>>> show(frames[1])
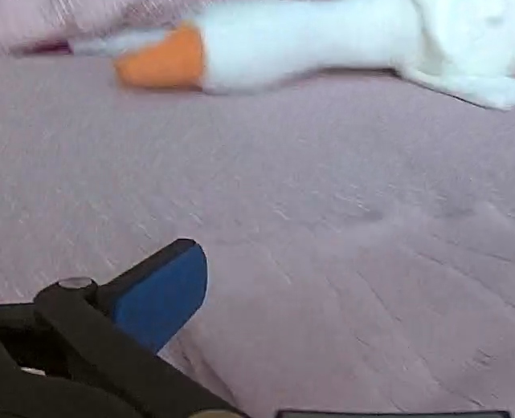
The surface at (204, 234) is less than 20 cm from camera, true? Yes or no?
no
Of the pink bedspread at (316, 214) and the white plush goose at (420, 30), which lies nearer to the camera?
the pink bedspread
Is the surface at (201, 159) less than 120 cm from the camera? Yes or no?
yes
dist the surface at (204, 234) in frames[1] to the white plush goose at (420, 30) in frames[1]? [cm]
55.9 cm
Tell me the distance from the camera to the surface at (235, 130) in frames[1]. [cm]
65.9 cm
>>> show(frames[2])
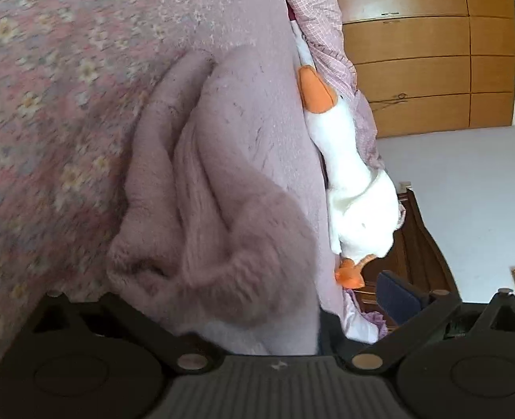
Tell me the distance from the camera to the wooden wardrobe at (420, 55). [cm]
213.4 cm
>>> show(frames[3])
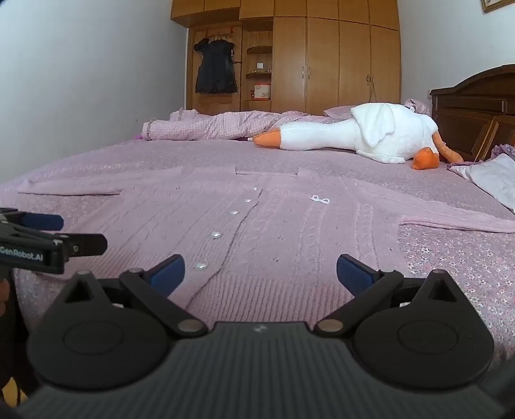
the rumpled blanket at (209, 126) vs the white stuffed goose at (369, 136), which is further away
the rumpled blanket
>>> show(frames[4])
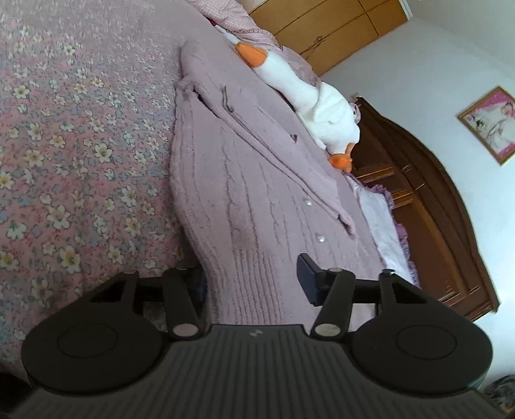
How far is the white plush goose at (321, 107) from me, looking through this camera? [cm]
100.6 cm
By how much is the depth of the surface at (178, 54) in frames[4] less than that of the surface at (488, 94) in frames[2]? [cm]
184.2 cm
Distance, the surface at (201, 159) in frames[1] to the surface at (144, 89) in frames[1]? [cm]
23.7 cm
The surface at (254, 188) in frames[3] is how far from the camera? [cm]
46.3 cm
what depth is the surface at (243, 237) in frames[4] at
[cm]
18.7 cm
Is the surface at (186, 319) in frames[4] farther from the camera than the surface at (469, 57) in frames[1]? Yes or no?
no
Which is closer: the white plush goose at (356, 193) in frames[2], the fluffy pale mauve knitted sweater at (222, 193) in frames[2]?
the fluffy pale mauve knitted sweater
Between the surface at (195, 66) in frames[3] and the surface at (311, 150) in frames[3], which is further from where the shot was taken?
the surface at (195, 66) in frames[3]
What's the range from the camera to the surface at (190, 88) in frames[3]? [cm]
362.0 cm
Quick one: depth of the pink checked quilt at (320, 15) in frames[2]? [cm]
72.4 cm
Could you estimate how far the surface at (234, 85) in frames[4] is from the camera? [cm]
41.3 cm
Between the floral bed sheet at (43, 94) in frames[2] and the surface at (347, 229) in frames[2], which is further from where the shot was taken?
the surface at (347, 229) in frames[2]
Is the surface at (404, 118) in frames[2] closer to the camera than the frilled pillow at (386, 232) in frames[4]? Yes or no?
no
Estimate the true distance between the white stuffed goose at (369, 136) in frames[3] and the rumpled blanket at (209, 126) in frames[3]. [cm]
76.5 cm
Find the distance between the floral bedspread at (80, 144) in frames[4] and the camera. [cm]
10.9 cm
